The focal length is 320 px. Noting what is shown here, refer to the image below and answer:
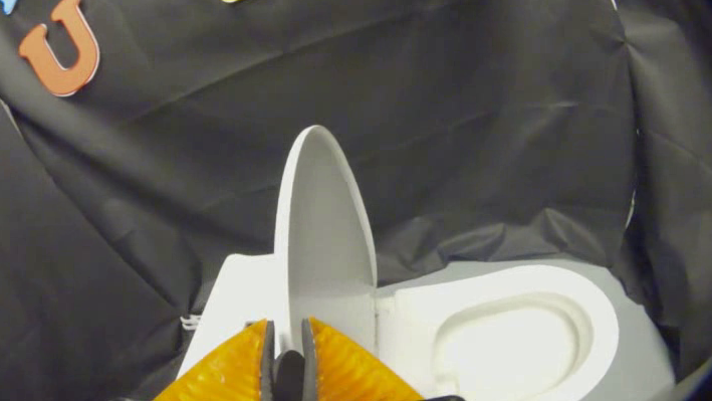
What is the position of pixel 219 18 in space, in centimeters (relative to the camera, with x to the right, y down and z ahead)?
(-30.5, -51.0, 61.2)

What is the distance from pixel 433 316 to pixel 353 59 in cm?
67.3

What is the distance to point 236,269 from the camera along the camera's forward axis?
0.479 meters

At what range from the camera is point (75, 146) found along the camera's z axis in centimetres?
71.0

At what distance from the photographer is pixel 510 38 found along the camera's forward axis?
70.7 cm

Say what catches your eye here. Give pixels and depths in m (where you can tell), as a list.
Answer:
- open bowl [509, 351]: 0.498 m
- white tank [235, 298]: 0.436 m
- white toilet lid [324, 229]
- white seat [559, 292]

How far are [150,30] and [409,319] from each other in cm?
95.2

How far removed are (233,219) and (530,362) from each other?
980mm

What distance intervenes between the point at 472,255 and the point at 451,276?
4.95 inches

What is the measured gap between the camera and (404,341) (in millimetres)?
483

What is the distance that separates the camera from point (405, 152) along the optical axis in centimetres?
93.6

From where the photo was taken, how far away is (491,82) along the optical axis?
806 mm

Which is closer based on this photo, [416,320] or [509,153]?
[416,320]

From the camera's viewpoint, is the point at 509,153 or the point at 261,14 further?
the point at 509,153

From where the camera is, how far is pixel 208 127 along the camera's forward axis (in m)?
0.804

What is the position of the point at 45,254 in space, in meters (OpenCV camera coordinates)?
(-0.975, 0.216, 0.660)

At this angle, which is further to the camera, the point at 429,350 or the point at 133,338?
the point at 133,338

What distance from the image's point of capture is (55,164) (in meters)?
0.717
